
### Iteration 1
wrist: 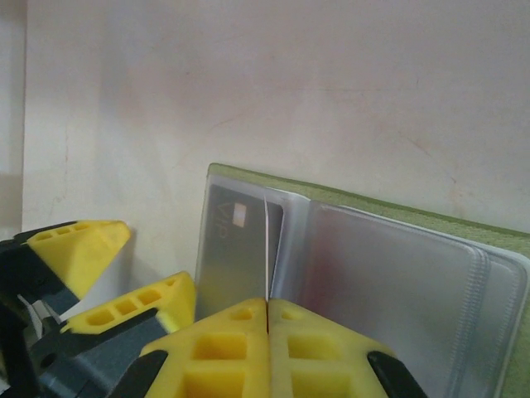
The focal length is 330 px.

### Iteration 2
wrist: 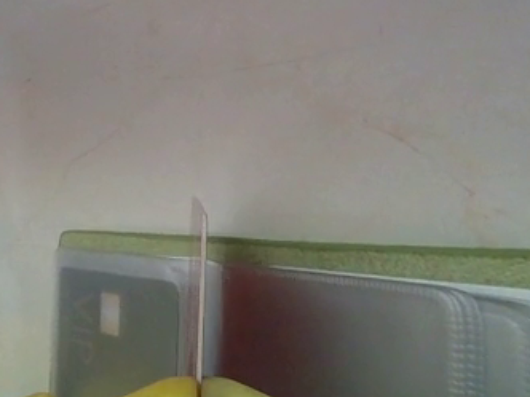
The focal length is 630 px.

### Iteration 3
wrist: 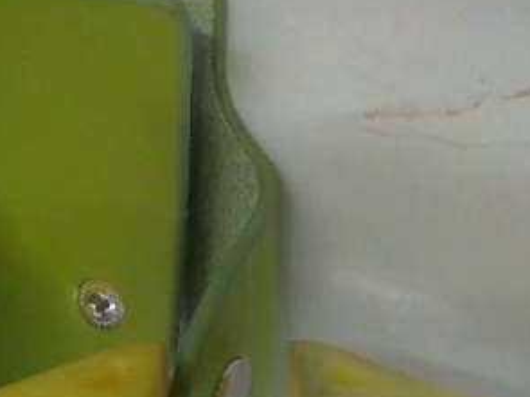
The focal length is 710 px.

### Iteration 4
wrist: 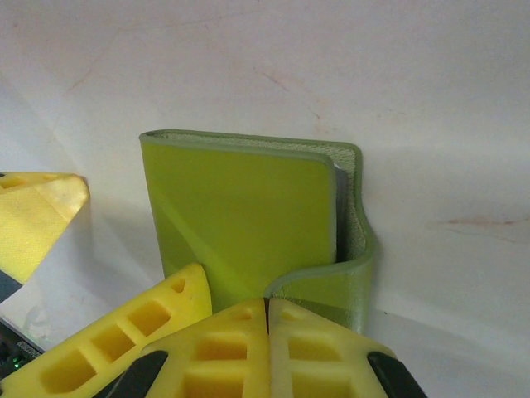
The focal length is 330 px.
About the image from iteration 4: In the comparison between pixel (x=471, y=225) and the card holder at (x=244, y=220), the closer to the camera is pixel (x=471, y=225).
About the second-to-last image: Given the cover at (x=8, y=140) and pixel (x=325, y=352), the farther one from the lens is the cover at (x=8, y=140).
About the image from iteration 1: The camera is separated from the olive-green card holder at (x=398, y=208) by 11.7 centimetres.
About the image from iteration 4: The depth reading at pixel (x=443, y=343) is 9.6 centimetres.
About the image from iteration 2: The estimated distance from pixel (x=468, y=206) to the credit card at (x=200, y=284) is 5.9 centimetres.
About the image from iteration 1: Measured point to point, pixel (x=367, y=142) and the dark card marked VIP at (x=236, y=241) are 7.8 centimetres apart.
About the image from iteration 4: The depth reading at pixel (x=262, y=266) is 10.5 centimetres.
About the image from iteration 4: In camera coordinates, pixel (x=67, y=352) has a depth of 8.4 centimetres.
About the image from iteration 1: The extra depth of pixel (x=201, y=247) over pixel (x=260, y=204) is 3.5 centimetres.
